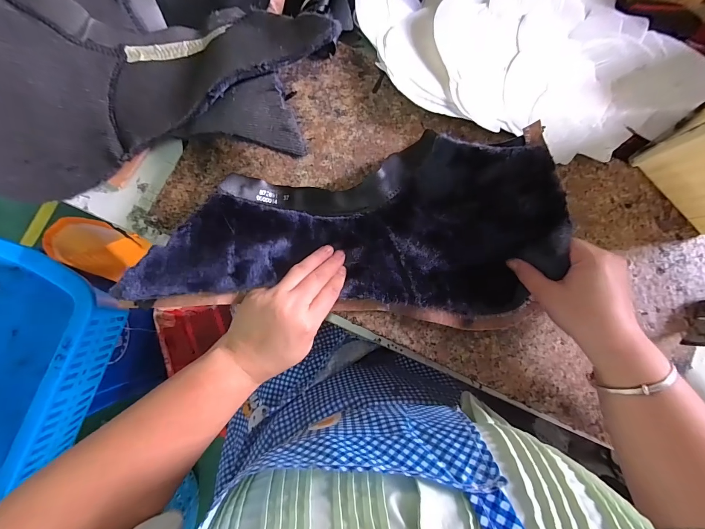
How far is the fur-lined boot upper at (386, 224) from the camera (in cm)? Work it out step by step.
Endpoints: (111, 290), (569, 252)
Real span ≈ 43.8 cm
Span in the image = √((569 - 111)² + (290 - 252)²) = 460 px
Focal length ≈ 310 px
Depth = focal length × real span / span in the image = 310 × 43.8 / 460 = 29.5 cm
